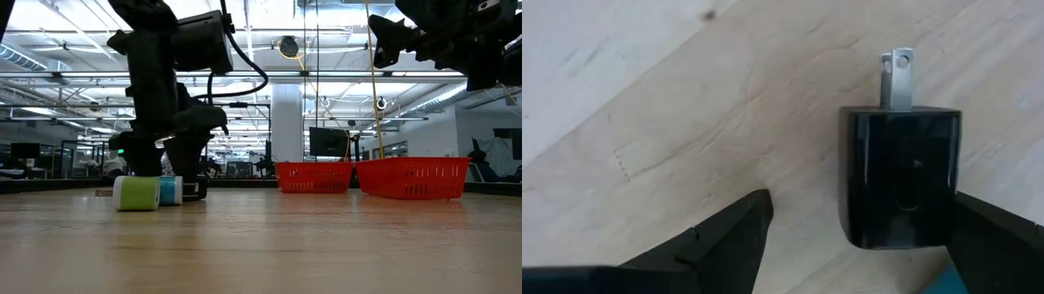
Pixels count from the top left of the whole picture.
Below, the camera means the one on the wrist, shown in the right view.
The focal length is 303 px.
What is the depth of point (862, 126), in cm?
8.1
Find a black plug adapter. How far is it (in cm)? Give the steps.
Position in the image: (901, 176)
Endpoints: (899, 47), (899, 248)
Apparent size = 248 − 47 = 201 px
Physical size ≈ 5.8 cm
Distance from the camera = focal length × physical size / apparent size = 303 × 5.8 / 201 = 8.7 cm
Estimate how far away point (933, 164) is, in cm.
8.3
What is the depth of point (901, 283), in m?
0.12
